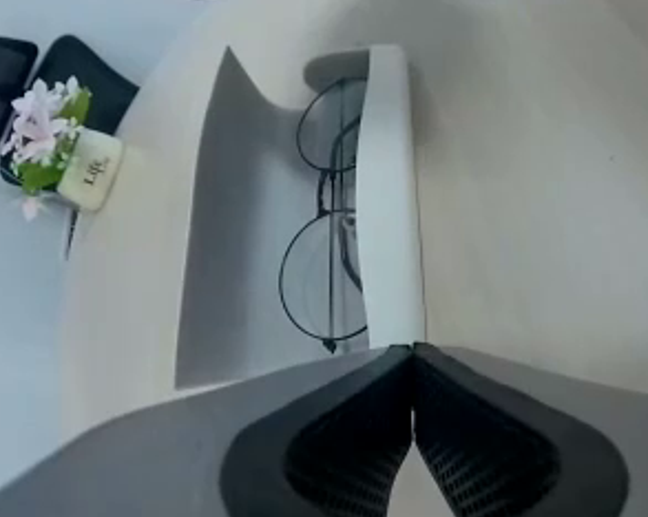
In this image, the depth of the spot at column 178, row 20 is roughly 98.8 cm.
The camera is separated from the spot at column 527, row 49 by 11.0 cm.
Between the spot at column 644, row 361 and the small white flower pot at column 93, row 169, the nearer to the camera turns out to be the spot at column 644, row 361.
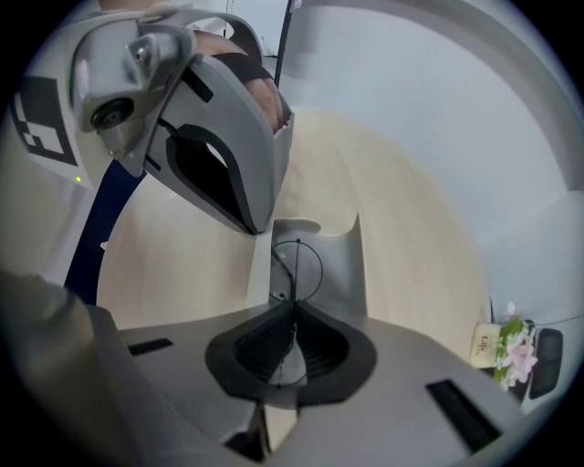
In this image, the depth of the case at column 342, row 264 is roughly 14.4 cm.
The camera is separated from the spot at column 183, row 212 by 13.1 cm.
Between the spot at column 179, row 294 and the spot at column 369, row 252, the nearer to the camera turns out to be the spot at column 179, row 294.
